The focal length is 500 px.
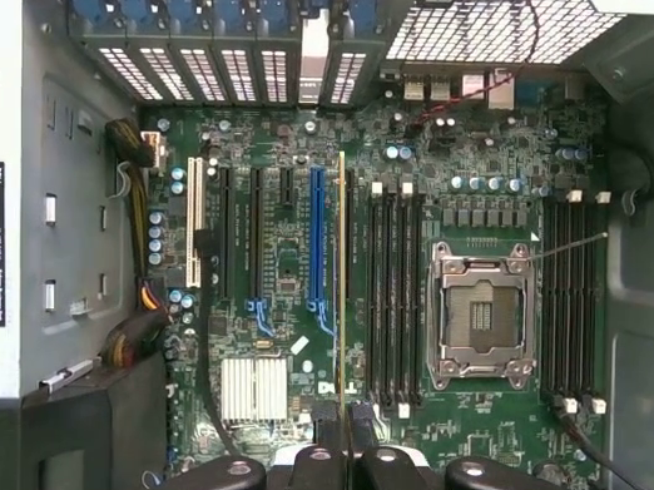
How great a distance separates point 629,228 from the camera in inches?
13.42

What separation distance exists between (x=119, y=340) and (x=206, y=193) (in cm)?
11.7

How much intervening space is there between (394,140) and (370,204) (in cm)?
4.8

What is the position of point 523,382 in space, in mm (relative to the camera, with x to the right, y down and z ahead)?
(139, 98, 349)

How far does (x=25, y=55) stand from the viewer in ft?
0.63

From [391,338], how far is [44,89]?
251 millimetres

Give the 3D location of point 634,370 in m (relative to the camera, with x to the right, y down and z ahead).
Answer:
(0.204, 0.083, 0.328)

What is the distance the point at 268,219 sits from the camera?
0.34m

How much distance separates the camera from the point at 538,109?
0.35 meters

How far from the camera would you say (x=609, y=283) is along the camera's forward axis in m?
0.35

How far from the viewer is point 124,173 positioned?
289 mm

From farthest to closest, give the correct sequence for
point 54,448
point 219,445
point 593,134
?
1. point 593,134
2. point 219,445
3. point 54,448

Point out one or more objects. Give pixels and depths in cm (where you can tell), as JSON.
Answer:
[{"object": "ram", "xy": [342, 287]}, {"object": "empty processor socket", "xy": [480, 313], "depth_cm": 34.6}]

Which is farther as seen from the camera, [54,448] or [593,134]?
[593,134]

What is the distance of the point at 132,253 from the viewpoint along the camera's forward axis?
1.067 feet

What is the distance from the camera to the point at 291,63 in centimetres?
26.4

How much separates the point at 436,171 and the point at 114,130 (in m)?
0.21

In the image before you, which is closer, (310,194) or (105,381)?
(105,381)
